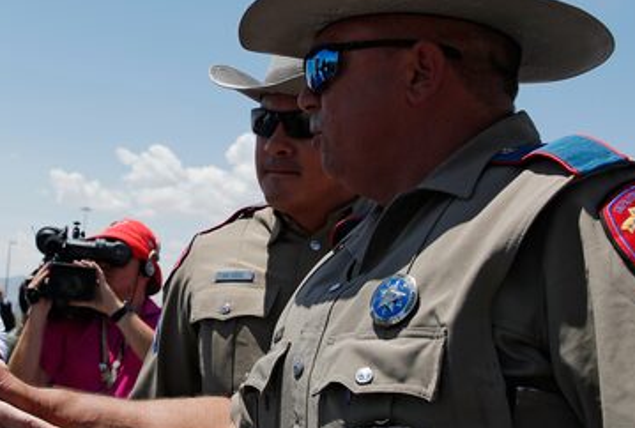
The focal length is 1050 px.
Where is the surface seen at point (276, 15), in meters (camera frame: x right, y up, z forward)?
(-0.09, 0.46, 2.43)

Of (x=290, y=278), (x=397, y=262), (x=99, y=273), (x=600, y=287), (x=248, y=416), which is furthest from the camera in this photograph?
(x=99, y=273)

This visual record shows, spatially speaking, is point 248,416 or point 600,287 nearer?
point 600,287

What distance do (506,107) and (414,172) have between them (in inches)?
9.3

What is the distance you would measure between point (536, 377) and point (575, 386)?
0.07 metres

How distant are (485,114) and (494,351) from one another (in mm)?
610

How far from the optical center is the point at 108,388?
5.10 meters

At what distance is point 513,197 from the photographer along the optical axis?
6.03 ft

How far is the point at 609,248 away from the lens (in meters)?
1.66

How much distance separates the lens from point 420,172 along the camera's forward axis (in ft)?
7.16

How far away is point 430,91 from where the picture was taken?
2158 mm

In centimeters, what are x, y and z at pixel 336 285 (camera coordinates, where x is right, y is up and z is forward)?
(4, -14, 215)

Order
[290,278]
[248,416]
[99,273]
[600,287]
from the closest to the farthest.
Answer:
[600,287]
[248,416]
[290,278]
[99,273]

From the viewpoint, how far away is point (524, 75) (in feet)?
8.51

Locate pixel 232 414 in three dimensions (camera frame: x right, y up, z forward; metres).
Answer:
(-0.21, -0.48, 2.56)

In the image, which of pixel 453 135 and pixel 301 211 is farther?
pixel 301 211

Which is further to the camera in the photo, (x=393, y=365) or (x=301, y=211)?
(x=301, y=211)

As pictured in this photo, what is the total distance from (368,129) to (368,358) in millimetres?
564

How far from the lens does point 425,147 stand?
218cm

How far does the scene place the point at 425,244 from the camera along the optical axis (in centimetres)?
193

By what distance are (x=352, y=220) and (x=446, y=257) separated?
3.16ft

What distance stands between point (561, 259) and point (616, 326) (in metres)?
0.15

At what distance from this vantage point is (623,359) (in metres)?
1.59
